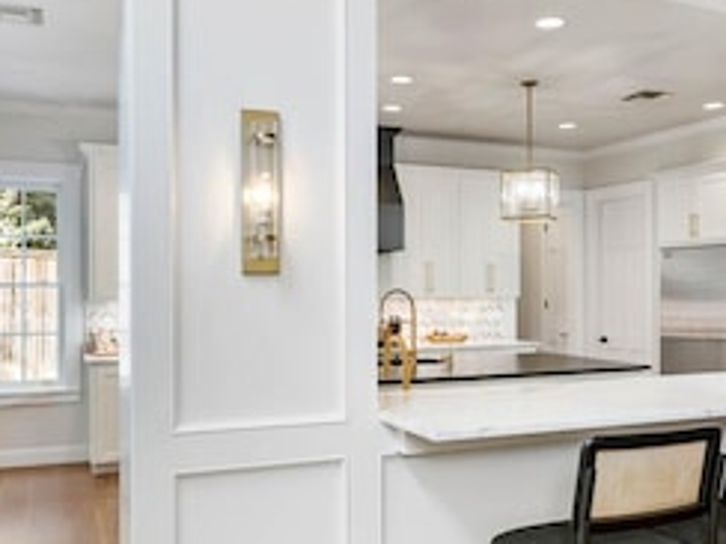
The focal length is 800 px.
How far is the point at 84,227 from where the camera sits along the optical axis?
6363 mm

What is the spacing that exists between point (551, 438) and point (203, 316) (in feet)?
3.84

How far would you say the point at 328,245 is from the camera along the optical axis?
231cm

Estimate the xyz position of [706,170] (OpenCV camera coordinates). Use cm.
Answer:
(298, -87, 682)

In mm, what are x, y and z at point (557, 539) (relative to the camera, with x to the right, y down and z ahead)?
(563, 767, 2267)

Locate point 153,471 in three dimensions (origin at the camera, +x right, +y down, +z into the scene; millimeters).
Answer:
(-538, 518, 2096)

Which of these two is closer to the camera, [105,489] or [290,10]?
[290,10]

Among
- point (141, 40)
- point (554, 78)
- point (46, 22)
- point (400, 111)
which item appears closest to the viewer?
point (141, 40)

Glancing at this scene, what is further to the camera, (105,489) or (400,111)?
(400,111)

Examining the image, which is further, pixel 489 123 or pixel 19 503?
pixel 489 123

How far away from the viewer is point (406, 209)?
7245mm

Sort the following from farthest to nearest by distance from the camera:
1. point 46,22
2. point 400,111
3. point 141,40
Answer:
point 400,111 > point 46,22 > point 141,40

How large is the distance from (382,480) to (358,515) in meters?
0.12

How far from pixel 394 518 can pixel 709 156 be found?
19.0ft

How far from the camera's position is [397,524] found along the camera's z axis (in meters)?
2.36

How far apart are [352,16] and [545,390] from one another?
5.19 ft

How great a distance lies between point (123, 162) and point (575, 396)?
171 cm

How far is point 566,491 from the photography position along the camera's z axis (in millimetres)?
2578

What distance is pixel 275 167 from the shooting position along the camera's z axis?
7.31ft

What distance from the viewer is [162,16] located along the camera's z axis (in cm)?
212

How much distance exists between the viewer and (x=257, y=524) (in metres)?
2.21

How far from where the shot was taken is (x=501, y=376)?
4.39 metres

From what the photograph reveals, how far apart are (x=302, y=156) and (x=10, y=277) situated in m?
4.82
